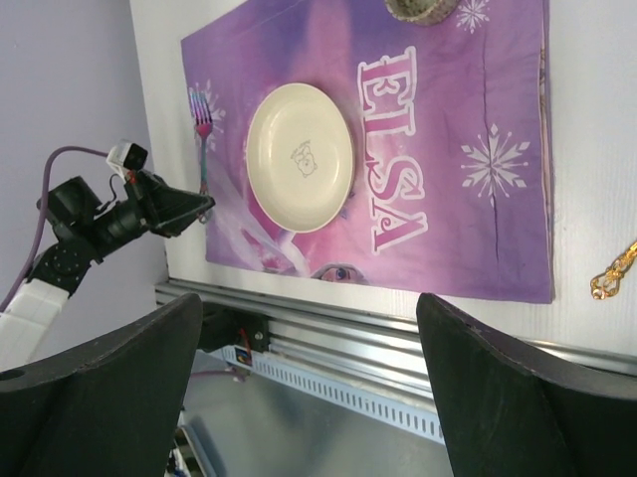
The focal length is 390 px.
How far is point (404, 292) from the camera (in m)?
0.481
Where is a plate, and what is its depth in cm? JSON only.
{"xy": [300, 151], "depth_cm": 54.6}
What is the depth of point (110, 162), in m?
0.585
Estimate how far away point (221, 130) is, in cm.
66.0
